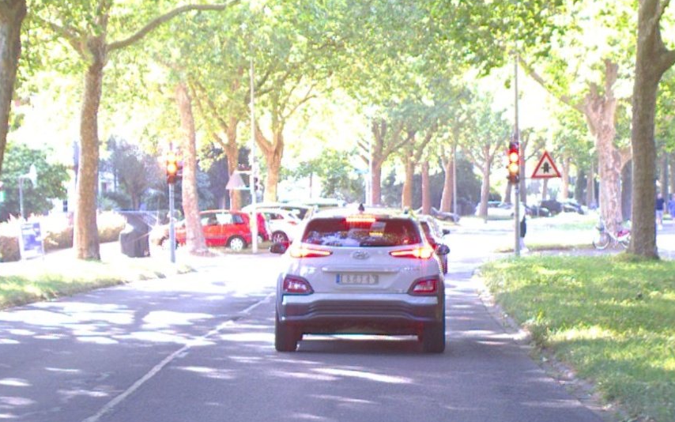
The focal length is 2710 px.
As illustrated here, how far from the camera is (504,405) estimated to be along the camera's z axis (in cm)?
2040

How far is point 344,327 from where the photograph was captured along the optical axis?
2850 cm

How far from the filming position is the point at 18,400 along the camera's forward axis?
2062 centimetres

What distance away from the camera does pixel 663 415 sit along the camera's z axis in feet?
61.4

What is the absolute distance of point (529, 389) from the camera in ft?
73.3
